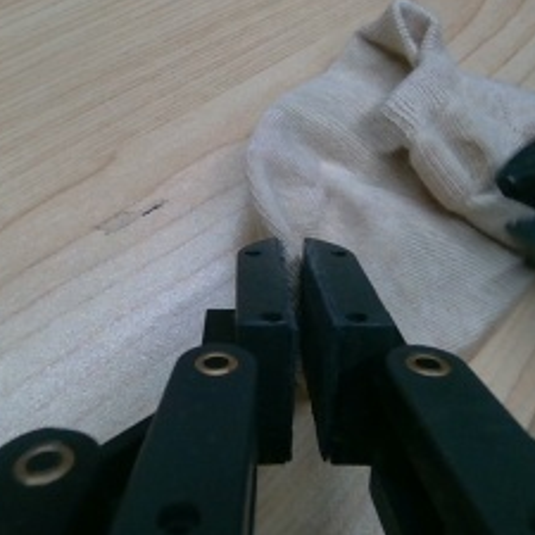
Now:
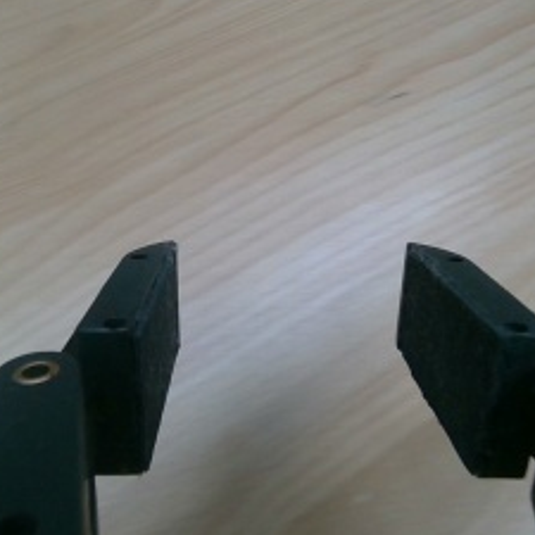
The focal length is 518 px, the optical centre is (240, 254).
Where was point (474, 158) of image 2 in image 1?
hidden
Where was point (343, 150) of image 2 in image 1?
[61, 320]
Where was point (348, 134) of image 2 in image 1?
[72, 287]
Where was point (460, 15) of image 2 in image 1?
[258, 66]
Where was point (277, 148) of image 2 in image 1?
out of view
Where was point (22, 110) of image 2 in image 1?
out of view
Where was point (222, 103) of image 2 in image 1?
out of view
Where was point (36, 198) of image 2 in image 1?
out of view
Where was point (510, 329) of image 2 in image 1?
on the gripper
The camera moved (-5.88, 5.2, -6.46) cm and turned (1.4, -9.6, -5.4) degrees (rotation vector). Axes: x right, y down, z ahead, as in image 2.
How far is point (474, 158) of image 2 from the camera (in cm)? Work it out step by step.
In image 1: hidden, so can't triangulate
Estimated depth ≈ 18.2 cm
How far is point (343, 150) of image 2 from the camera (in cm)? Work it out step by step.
In image 1: (61, 320)
Lens distortion: small
Without the rotation = (61, 320) rotated by (-1.4, 9.6, 5.4) degrees = (147, 317)
Shift in x = 147 − 343 = -196 px
Pixels from centre = 147 − 240 = -93 px
Depth = (focal length × move right − pixels from centre × move ahead) / shift = (518 × (-5.88) − (-93) × (-6.46)) / (-196) = (-3045.84 − 600.78) / (-196) = -3646.62 / (-196) = 18.6 cm
